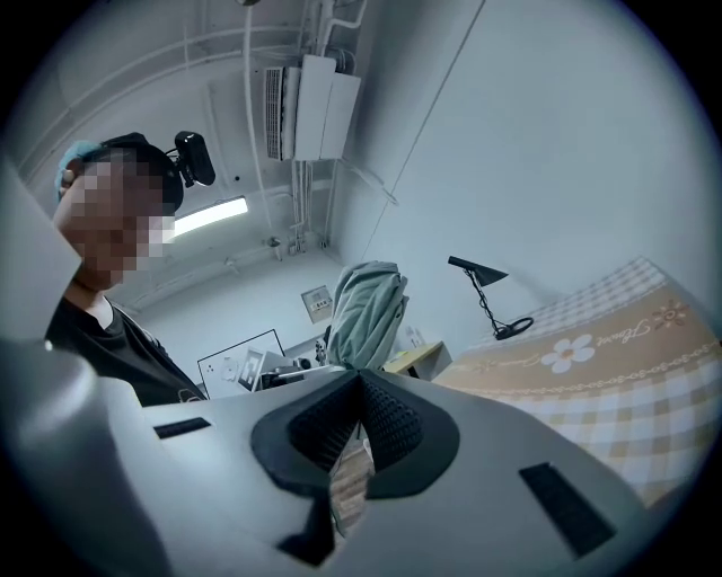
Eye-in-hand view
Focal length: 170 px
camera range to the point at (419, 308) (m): 1.7
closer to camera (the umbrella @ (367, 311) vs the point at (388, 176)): umbrella @ (367, 311)
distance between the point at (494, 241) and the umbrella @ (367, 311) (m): 1.1
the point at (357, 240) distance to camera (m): 2.3
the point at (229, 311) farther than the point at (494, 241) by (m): 1.4
